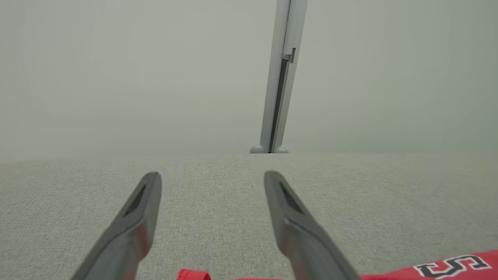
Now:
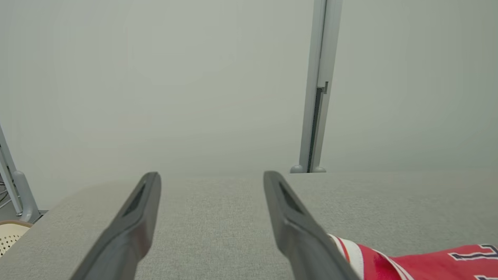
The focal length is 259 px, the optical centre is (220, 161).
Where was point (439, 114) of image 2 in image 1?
[410, 93]
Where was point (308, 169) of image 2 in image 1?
[269, 149]
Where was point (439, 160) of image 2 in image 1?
[405, 143]
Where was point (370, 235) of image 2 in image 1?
[343, 238]
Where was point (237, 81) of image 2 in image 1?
[190, 41]
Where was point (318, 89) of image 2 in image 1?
[284, 57]
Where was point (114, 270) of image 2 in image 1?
on the gripper
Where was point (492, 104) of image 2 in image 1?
[463, 85]
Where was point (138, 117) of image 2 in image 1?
[66, 80]
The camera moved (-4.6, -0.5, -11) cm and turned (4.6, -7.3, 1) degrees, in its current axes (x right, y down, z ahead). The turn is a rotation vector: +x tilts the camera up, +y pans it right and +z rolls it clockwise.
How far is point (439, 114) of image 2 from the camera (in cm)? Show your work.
Match in image 1: (410, 93)
Lens distortion: too large to triangulate
Depth by eye ≈ 74.5 cm
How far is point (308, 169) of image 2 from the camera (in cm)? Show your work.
Match in image 1: (269, 149)
Lens distortion: small
With the camera's turn undone = (269, 149) rotated by (-4.6, 7.3, -1) degrees = (304, 169)
Disparity in x = 304 - 308 = -4 px, too small to triangulate
Depth by eye ≈ 86.0 cm
